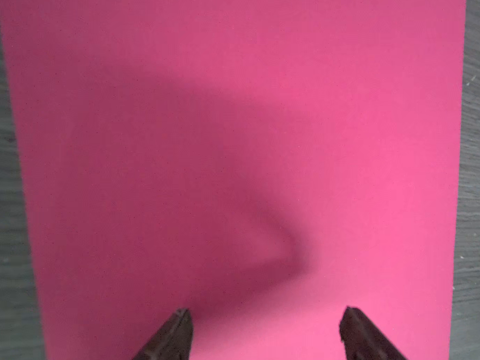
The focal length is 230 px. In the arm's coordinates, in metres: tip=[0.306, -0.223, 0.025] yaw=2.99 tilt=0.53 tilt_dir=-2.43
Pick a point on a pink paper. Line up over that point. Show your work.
Pink paper: pixel (239, 126)
Where the gripper would land: (253, 308)
Error right in the picture ≈ -0.006 m
Error up in the picture ≈ 0.075 m
Picture right, in the arm's axes = (cos(yaw), sin(yaw)) = (cos(2.99), sin(2.99)) = (-0.989, 0.151)
Picture up, in the arm's axes = (-sin(yaw), cos(yaw)) = (-0.151, -0.989)
Move = error right * picture right + error up * picture up = -0.006 * (-0.989, 0.151) + 0.075 * (-0.151, -0.989) = (-0.005, -0.075) m
Target = tip + move = (0.306, -0.223) + (-0.005, -0.075) = (0.301, -0.298) m
Distance to move = sqrt((-0.005)^2 + (-0.075)^2) = 0.075 m
Lined up already (within 0.02 m)? 0.075 >= 0.02, so no
